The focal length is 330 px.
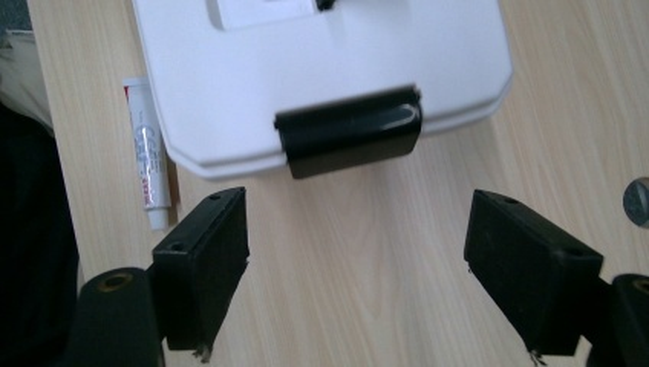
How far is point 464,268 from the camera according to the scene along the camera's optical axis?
303mm

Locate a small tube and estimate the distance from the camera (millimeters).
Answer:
[147, 153], 275 millimeters

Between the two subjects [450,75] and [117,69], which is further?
[117,69]

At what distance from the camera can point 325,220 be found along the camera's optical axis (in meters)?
0.298

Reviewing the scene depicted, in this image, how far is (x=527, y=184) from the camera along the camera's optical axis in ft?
1.022

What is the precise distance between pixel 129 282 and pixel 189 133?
3.94 inches

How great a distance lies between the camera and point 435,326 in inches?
11.73

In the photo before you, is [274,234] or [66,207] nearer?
[274,234]

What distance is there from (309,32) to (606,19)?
1.127 ft

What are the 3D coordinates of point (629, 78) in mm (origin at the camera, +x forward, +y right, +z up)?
(324, 301, 104)

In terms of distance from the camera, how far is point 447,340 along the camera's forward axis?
0.298 metres

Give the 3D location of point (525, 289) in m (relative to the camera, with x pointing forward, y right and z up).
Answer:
(0.075, 0.046, -0.024)

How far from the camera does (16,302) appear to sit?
1.091ft

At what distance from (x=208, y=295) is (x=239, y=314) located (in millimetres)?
237

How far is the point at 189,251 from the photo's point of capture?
6.7 cm

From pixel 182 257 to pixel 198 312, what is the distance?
0.013 meters

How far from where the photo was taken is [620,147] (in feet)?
1.048

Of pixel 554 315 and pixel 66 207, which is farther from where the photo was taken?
pixel 66 207
